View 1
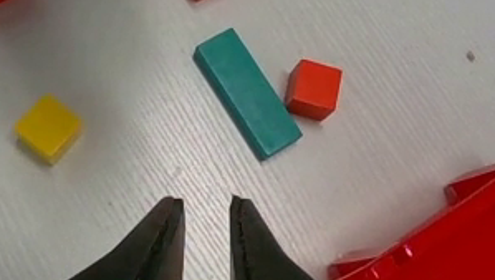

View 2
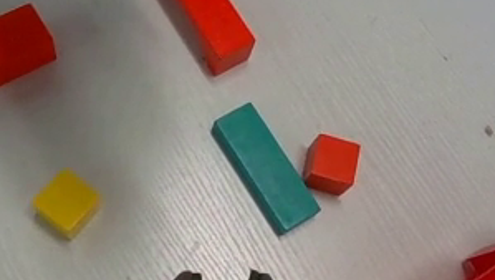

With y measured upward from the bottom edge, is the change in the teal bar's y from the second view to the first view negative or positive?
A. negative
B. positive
B

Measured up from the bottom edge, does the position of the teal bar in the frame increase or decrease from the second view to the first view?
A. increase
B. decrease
A

